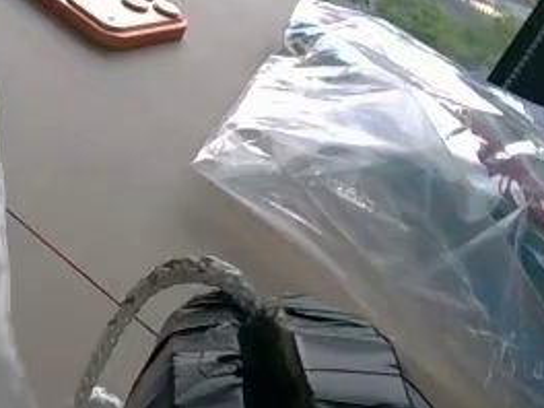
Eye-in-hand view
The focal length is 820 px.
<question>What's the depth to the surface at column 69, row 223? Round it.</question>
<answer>11 inches</answer>
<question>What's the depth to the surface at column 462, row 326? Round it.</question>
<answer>11 inches</answer>
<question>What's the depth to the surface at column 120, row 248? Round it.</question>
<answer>11 inches</answer>
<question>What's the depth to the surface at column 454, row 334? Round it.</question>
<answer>11 inches</answer>
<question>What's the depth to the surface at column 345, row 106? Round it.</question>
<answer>13 inches</answer>
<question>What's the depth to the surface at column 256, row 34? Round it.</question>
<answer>19 inches</answer>
